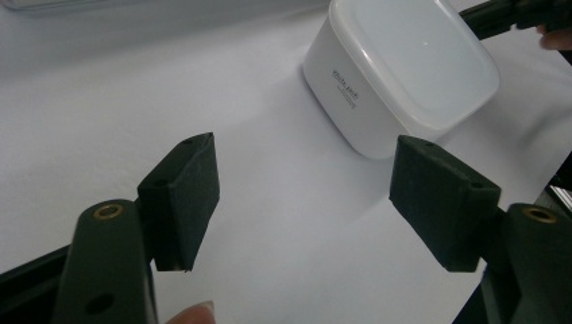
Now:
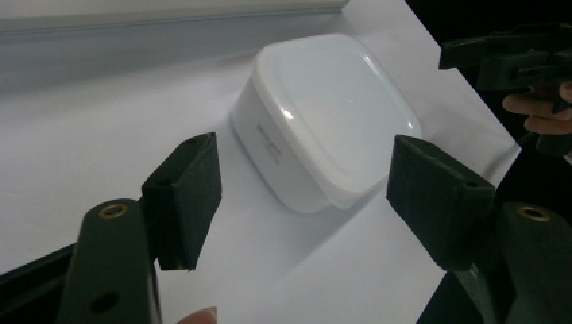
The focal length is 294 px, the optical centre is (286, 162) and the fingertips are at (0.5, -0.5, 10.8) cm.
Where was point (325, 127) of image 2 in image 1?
[405, 68]
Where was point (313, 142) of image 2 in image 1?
[394, 82]
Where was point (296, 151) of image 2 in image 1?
[377, 92]
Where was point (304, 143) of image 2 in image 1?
[386, 83]
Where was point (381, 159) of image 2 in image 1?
[461, 98]
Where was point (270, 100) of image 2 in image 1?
[350, 43]
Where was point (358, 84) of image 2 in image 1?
[432, 27]
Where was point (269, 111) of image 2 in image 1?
[349, 54]
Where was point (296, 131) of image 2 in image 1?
[377, 72]
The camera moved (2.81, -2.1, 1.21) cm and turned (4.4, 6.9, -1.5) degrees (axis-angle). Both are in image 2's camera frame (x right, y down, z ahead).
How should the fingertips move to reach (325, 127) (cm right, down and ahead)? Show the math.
In image 1: (405, 68)
Lens distortion: small
Corrected for the turn = (405, 68) rotated by (-4.4, -6.9, 1.5) degrees = (366, 98)
Disparity in x = 366 - 325 = 41 px
Pixels from centre = 366 - 286 = 80 px
Depth = (focal length · move right - pixels from centre · move ahead) / disparity = (294 · 2.81 - 80 · 1.21) / 41 = (826.14 - 96.8) / 41 = 729.34 / 41 = 17.8 cm
Right of the camera = (x - centre x) · depth / focal length = (325 - 286) · 17.8 / 294 = 2.4 cm
Down from the camera = (y - centre y) · depth / focal length = (127 - 162) · 17.8 / 294 = -2.1 cm
From the fingertips = (right, down, depth) - fingertips = (2.4, -2.1, 17.8) - (0.5, -0.5, 10.8) = (1.9, -1.6, 7.0) cm
Is that point where the fingertips would close? no
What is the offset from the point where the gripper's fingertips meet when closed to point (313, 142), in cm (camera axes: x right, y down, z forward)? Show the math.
In image 1: (394, 82)
Lens distortion: small
Corrected for the turn = (394, 82) rotated by (-4.4, -6.9, 1.5) degrees = (356, 110)
Disparity in x = 356 - 313 = 43 px
Pixels from centre = 356 - 286 = 70 px
Depth = (focal length · move right - pixels from centre · move ahead) / disparity = (294 · 2.81 - 70 · 1.21) / 43 = (826.14 - 84.7) / 43 = 741.44 / 43 = 17.2 cm
Right of the camera = (x - centre x) · depth / focal length = (313 - 286) · 17.2 / 294 = 1.6 cm
Down from the camera = (y - centre y) · depth / focal length = (142 - 162) · 17.2 / 294 = -1.2 cm
From the fingertips = (right, down, depth) - fingertips = (1.6, -1.2, 17.2) - (0.5, -0.5, 10.8) = (1.1, -0.7, 6.4) cm
Is that point where the fingertips would close? no
